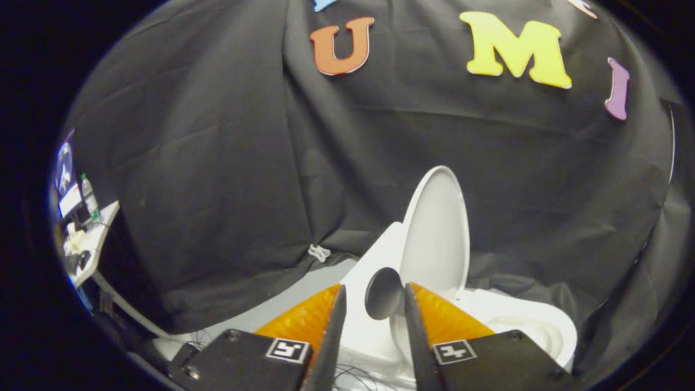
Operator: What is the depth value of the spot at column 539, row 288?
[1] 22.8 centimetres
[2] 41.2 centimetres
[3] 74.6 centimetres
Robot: 3
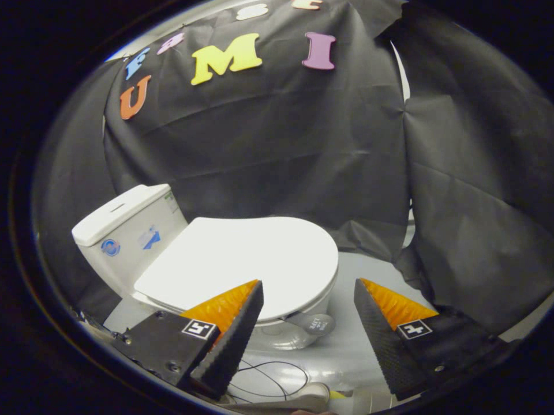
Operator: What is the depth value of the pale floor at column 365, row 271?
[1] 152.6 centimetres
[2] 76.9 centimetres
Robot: 2
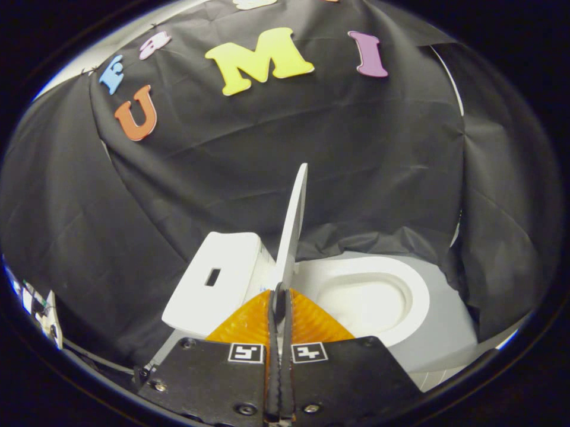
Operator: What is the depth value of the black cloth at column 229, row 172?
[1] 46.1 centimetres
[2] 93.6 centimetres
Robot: 2
